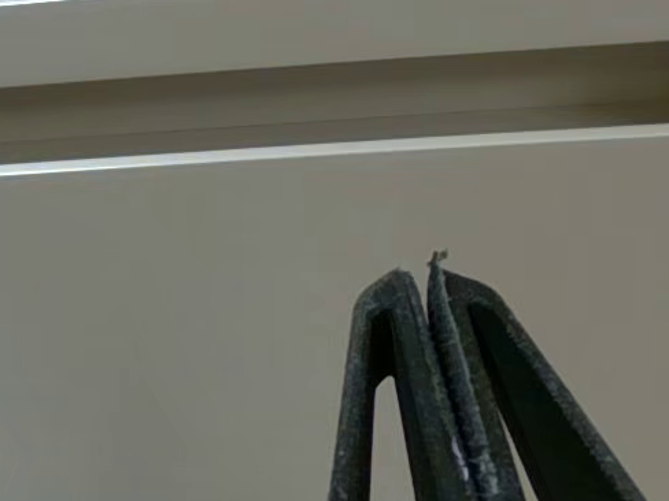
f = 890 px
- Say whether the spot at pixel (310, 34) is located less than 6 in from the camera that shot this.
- Nope.
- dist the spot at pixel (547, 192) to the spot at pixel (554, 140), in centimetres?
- 2.0 cm.
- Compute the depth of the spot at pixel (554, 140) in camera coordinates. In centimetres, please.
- 28.8 cm.
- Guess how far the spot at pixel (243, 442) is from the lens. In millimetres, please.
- 396 mm.
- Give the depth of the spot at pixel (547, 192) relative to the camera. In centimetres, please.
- 30.1 cm.
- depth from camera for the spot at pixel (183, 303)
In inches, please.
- 13.4 in.
